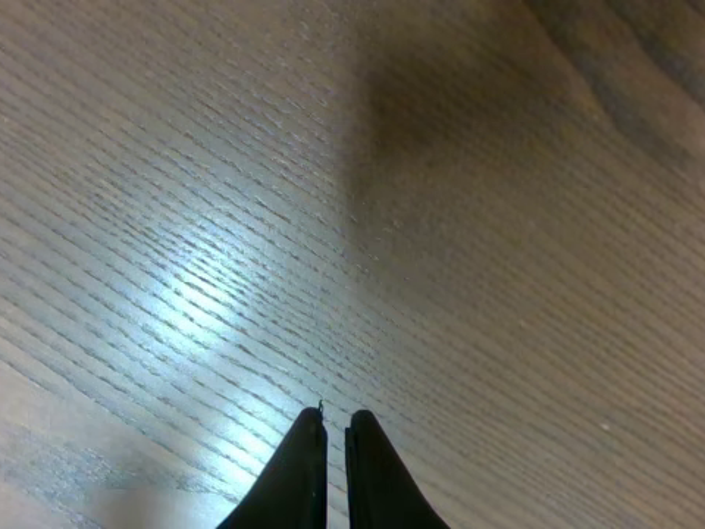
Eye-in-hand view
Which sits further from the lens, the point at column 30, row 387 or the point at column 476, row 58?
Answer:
point at column 30, row 387
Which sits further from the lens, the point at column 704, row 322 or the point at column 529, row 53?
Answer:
point at column 704, row 322
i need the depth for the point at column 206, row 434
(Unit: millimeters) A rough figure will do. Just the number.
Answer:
175
